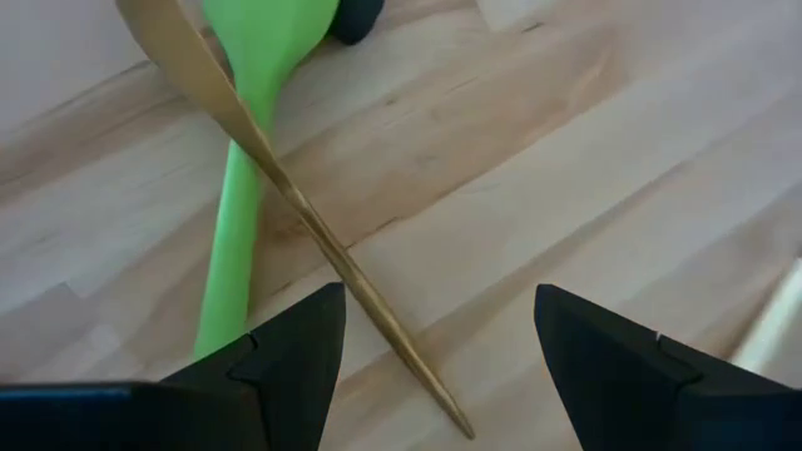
For a person standing where the camera is and facing the same way, which hand, left or right, is nearer to the green spoon at x=244, y=188?
Answer: left
Is the gripper's left side, from the camera's view, the side facing the slim gold spoon at x=315, y=226?
Answer: yes
